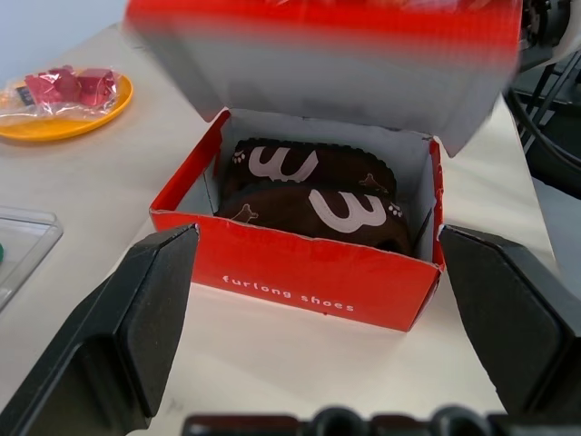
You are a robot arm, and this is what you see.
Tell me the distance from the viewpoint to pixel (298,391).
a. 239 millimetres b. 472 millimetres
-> a. 239 millimetres
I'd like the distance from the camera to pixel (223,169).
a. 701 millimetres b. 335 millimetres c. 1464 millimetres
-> b. 335 millimetres
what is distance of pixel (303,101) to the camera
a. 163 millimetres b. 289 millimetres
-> b. 289 millimetres
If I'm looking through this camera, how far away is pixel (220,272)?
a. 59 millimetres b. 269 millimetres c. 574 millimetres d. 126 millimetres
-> b. 269 millimetres
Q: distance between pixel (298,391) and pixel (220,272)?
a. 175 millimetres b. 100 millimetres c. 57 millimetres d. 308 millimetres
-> b. 100 millimetres
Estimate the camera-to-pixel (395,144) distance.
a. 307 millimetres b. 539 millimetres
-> a. 307 millimetres
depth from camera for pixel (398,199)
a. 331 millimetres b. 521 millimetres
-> a. 331 millimetres
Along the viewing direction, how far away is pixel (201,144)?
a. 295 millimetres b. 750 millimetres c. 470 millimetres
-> a. 295 millimetres
